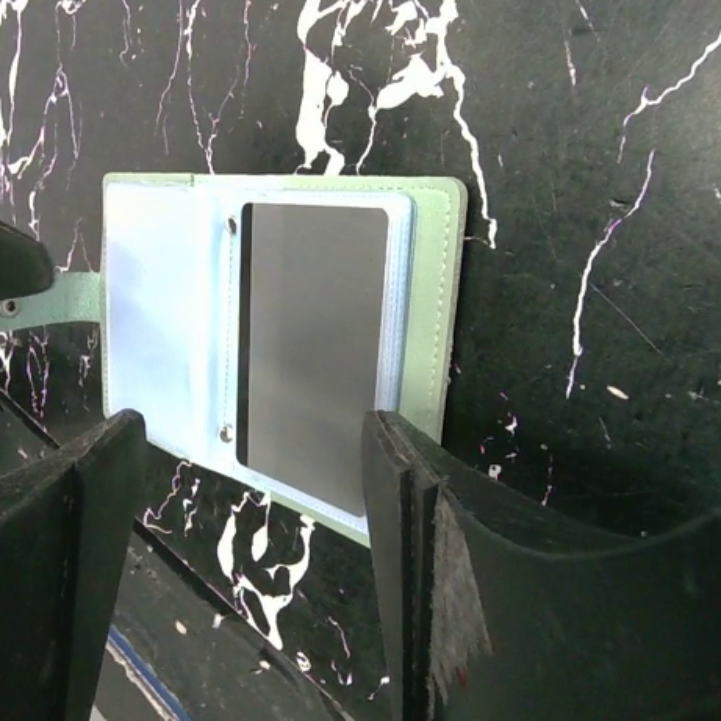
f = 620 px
Q1. Tell the distance of the fingers tips to the dark grey card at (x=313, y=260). I need it in metres. Digits only.
A1. 0.051

